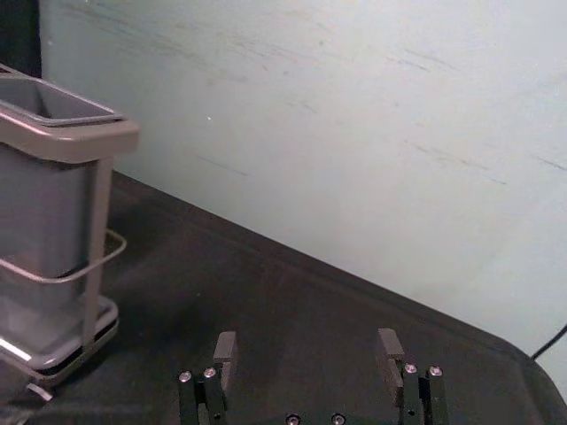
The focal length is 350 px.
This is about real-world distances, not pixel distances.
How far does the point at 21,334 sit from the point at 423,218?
655 mm

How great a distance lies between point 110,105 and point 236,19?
0.355 metres

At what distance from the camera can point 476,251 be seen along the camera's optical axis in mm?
692

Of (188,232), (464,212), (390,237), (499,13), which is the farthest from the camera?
(390,237)

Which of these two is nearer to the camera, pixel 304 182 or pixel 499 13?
pixel 499 13

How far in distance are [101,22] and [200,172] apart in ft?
1.216

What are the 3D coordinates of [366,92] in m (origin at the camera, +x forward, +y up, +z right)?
(0.639, 0.222, 0.153)

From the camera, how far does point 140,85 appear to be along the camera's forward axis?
2.465ft

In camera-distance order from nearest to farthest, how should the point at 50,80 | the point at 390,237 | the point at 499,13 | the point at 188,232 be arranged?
the point at 188,232, the point at 499,13, the point at 390,237, the point at 50,80

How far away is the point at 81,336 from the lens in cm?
22.3

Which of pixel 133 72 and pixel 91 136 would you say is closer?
pixel 91 136

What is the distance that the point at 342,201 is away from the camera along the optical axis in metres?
0.725

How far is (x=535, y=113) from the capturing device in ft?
1.914

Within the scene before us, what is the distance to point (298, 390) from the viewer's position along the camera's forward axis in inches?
10.77

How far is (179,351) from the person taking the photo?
268 mm

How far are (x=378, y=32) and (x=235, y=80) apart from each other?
28.2 centimetres

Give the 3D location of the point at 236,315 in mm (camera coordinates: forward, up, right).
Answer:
(321, -94, -43)

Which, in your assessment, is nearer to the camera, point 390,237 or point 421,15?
point 421,15

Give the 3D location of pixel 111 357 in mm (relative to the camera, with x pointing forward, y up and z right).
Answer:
(245, -102, -121)

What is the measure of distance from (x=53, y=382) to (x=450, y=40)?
0.681 meters

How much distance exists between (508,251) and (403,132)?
0.315m

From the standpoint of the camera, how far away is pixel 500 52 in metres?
0.565

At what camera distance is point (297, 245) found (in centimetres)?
78.9
